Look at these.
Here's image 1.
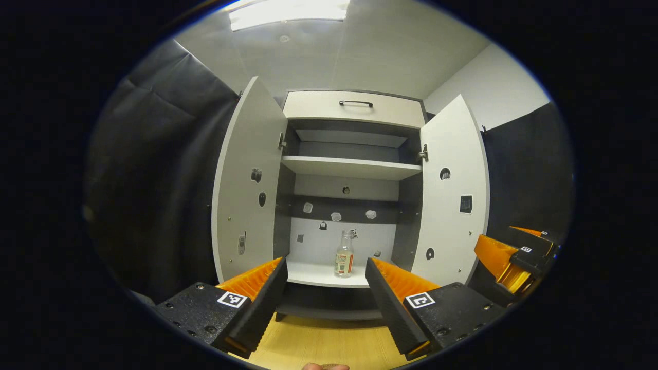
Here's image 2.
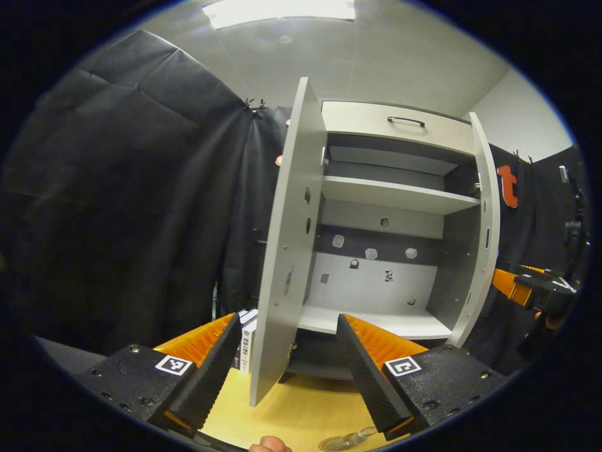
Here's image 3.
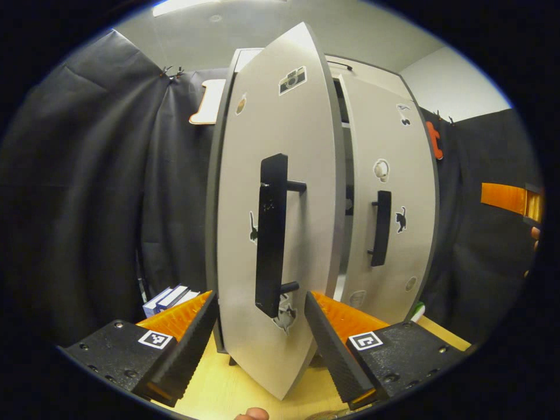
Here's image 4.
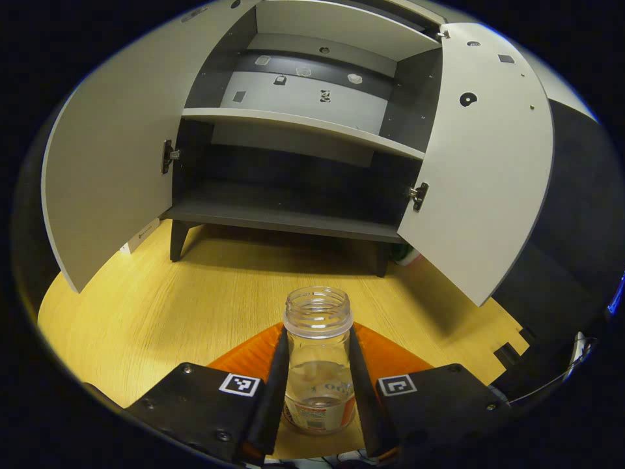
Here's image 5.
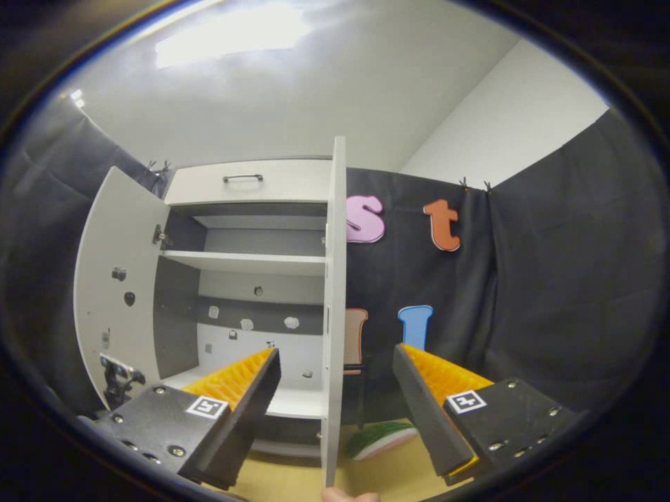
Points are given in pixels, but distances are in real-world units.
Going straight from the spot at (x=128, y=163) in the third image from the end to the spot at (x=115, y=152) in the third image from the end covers 8cm.
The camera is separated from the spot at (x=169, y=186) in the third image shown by 66cm.
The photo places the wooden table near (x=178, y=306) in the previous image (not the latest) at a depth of 27cm.
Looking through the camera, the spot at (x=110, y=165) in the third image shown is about 40cm away.
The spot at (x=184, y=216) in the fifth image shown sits 58cm from the camera.
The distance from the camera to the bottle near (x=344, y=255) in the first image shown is 49cm.
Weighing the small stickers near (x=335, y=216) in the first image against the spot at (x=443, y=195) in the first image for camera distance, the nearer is the spot at (x=443, y=195) in the first image.
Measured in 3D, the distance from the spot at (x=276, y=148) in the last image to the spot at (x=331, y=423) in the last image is 221cm.
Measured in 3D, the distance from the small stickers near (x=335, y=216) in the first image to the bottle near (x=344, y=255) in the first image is 25cm.
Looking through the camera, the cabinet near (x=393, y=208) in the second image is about 70cm away.
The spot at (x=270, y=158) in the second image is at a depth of 92cm.
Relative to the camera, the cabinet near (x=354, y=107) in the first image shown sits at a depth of 49cm.
